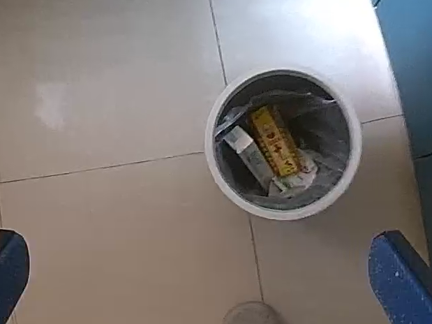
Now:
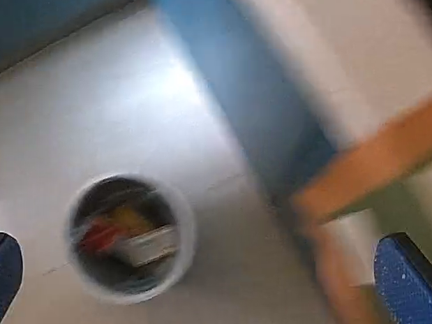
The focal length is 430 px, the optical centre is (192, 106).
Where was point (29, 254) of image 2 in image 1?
[129, 137]
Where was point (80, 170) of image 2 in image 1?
[209, 63]
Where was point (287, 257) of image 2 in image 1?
[406, 219]
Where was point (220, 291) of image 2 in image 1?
[332, 235]
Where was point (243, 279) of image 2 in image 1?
[359, 229]
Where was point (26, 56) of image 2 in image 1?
out of view
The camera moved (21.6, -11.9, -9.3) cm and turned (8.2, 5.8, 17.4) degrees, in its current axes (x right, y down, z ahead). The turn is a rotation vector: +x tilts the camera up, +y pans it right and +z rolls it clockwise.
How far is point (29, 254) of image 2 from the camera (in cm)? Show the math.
Same point in image 1: (129, 137)
Lens distortion: too large to triangulate
Depth ≈ 93.1 cm
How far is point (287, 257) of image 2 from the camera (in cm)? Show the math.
Same point in image 1: (406, 219)
Lens distortion: too large to triangulate
Depth ≈ 88.4 cm
